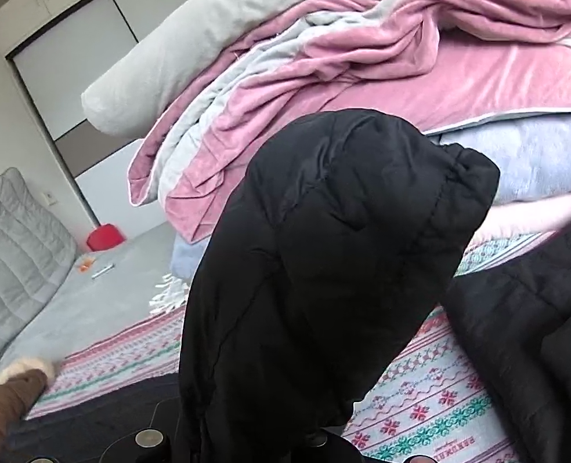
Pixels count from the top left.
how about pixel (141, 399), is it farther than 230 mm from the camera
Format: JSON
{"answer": true}
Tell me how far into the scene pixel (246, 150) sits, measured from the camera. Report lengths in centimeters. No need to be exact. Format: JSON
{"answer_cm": 52}
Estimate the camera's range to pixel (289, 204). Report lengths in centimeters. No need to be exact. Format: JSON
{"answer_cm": 7}
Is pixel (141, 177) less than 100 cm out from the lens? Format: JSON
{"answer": true}
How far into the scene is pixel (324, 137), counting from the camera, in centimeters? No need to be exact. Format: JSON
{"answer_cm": 7}
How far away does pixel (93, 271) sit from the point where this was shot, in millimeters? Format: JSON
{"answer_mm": 1360}
